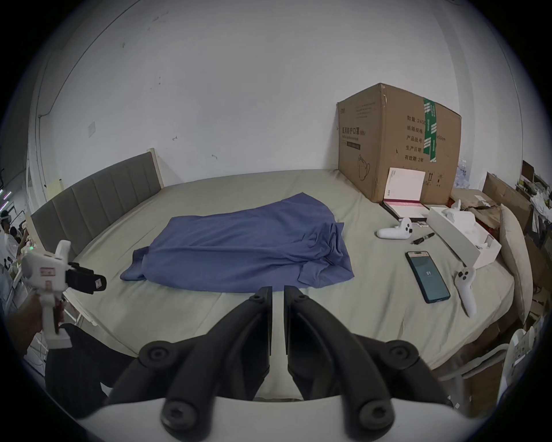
<question>Give the depth of pixel (249, 269) relative to the camera.</question>
<answer>approx. 336 mm</answer>
<question>Along the optical axis, what's the offset from pixel (309, 344) to pixel (370, 156)?</question>
<answer>approx. 532 mm</answer>
<question>Checking: how far is pixel (410, 246) from my camera right now?</question>
<answer>approx. 359 mm</answer>
